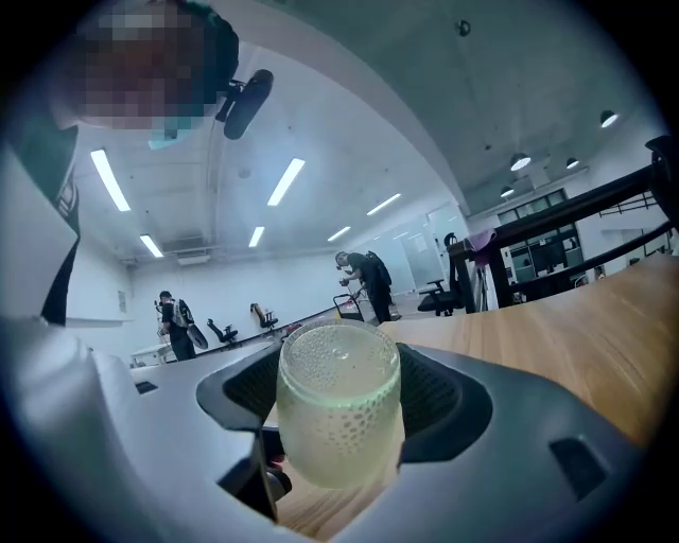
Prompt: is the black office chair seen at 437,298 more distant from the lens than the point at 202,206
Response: no

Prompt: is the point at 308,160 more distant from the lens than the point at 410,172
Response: no

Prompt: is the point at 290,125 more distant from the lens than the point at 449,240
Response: yes

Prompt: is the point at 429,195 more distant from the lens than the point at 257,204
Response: yes

